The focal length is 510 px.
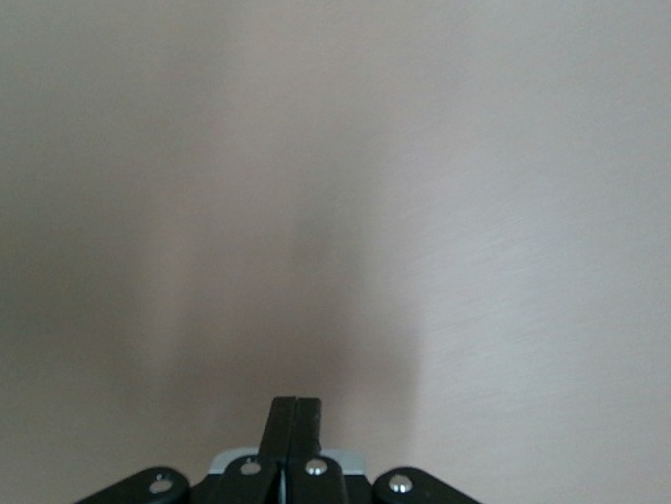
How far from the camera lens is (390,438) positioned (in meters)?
0.168

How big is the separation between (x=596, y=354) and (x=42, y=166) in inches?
7.76

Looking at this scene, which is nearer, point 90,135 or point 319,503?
point 319,503

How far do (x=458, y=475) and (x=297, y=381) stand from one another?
60mm

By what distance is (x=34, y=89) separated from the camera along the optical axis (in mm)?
179

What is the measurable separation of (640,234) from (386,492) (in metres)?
0.118

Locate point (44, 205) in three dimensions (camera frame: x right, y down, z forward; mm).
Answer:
(-103, -16, 177)

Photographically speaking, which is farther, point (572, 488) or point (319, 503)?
point (572, 488)

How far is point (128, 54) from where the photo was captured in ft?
0.579

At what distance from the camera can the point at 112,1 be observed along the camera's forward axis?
0.178 meters

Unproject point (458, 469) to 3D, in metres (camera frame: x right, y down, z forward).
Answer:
(0.039, 0.070, 0.167)

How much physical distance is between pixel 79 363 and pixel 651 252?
0.192 m

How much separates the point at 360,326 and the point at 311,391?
27 millimetres

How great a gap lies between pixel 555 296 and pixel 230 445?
0.117 meters

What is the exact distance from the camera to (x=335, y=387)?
0.553 feet

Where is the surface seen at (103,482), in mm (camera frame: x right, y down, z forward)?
(-77, 77, 170)

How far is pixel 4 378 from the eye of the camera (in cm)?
17.7

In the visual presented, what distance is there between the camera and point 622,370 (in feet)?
0.534

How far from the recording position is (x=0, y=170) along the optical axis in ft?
0.588

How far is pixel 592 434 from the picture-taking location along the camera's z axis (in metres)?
0.163
